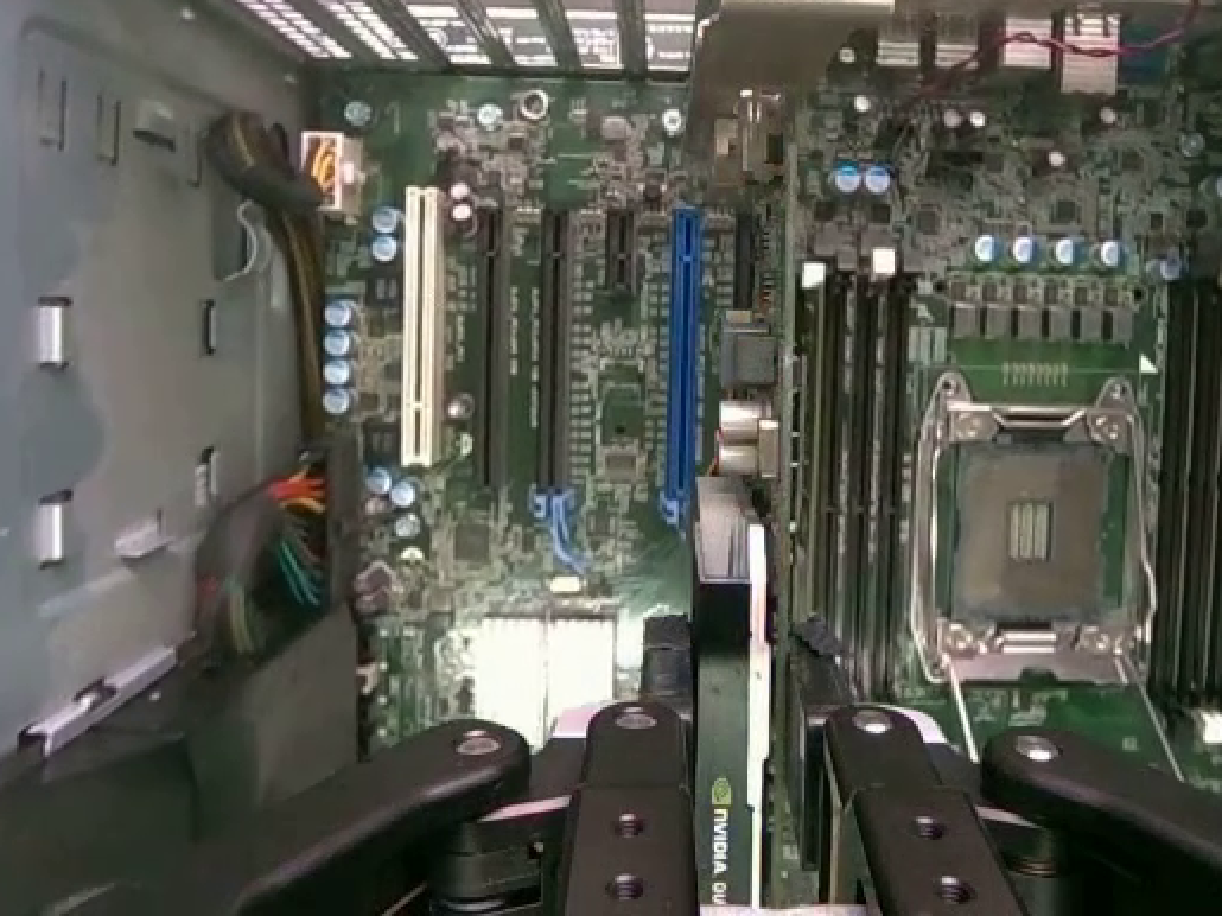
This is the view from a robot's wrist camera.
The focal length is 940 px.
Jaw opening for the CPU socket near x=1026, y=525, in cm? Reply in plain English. The estimated width of the CPU socket near x=1026, y=525 is 7.7 cm.
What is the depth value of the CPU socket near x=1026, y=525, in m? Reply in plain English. Seen from the camera, the CPU socket near x=1026, y=525 lies at a depth of 0.306 m.
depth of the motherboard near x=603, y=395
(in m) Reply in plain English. The z-distance from the camera to the motherboard near x=603, y=395 is 0.302 m.
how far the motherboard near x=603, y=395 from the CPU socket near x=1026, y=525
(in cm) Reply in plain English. Straight-line distance, the motherboard near x=603, y=395 to the CPU socket near x=1026, y=525: 14.5 cm.
